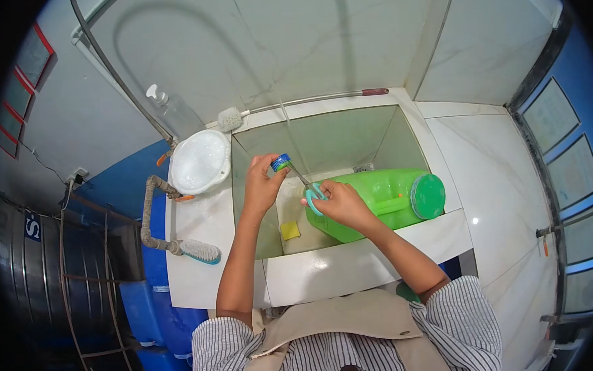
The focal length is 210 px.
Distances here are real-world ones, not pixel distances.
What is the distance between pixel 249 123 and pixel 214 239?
15.03 inches

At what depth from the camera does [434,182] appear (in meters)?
0.450

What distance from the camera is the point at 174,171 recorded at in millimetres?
531

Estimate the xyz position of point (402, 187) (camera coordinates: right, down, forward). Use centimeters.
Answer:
(27.3, 0.4, 48.3)

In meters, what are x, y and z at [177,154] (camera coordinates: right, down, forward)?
(-0.363, -0.095, 0.546)

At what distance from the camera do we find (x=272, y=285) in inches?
18.46

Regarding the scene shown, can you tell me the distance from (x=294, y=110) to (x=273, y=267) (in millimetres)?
484

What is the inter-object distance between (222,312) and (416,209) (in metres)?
0.504

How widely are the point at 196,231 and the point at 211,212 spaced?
75mm

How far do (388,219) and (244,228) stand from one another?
369 mm

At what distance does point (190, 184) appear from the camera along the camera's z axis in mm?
519

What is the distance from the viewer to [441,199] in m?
0.455

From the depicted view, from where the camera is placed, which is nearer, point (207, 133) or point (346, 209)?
point (346, 209)

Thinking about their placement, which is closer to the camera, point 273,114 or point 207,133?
point 207,133

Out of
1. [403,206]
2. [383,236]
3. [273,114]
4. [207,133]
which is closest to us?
[383,236]

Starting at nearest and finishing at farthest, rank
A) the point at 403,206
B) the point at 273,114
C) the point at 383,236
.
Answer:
the point at 383,236 < the point at 403,206 < the point at 273,114

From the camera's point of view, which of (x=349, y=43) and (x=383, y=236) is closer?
(x=383, y=236)

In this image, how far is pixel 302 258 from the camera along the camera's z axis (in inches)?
18.98

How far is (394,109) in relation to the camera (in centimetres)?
63.9

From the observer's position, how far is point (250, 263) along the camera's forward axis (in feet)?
1.153

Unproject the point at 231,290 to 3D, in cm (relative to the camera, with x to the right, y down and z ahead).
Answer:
(-12.4, 19.2, 33.2)

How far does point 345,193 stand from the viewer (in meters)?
0.344

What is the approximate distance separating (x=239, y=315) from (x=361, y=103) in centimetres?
68.0
